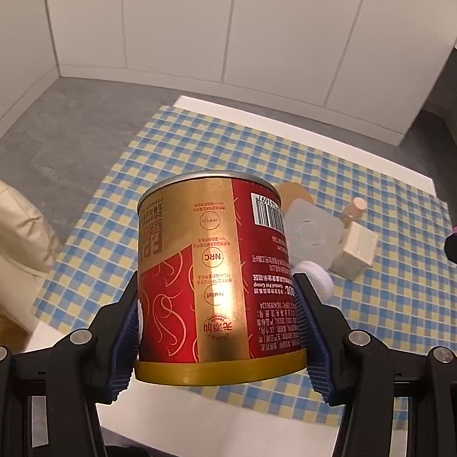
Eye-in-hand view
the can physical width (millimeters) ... 49
